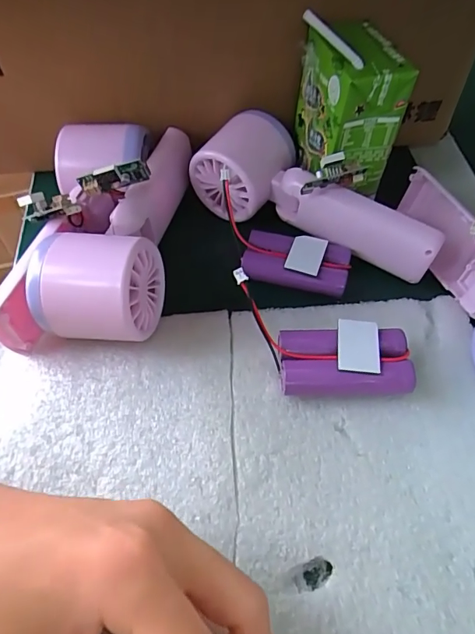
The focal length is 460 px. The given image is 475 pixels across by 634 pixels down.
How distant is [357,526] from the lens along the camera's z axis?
207mm

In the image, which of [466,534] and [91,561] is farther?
[466,534]

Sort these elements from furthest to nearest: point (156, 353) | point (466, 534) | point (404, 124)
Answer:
point (404, 124) → point (156, 353) → point (466, 534)

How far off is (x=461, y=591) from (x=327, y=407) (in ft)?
0.312

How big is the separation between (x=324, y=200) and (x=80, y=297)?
15.6 centimetres

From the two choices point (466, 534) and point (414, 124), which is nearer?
point (466, 534)

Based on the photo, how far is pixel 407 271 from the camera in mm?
288

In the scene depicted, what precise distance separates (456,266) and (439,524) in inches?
6.20

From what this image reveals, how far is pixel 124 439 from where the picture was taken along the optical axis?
0.749 feet

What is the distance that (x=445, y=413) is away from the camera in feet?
0.778

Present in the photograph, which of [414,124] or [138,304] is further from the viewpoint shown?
[414,124]

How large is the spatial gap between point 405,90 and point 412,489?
21.0 centimetres

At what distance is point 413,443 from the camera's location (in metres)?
0.228

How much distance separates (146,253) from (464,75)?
27.5 cm

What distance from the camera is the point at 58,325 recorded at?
240mm

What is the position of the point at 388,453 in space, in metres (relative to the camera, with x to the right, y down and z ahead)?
(0.074, 0.067, 0.226)

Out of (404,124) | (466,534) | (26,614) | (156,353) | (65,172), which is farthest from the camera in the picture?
(404,124)

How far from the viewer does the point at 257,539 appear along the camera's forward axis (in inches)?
8.05

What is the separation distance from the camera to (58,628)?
0.445 feet

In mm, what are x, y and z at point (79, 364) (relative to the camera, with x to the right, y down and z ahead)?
(-87, 26, 253)

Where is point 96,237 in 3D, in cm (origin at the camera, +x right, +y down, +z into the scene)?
(-7.4, -4.2, 24.2)

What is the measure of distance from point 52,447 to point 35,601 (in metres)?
0.097

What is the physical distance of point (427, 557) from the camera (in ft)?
0.662
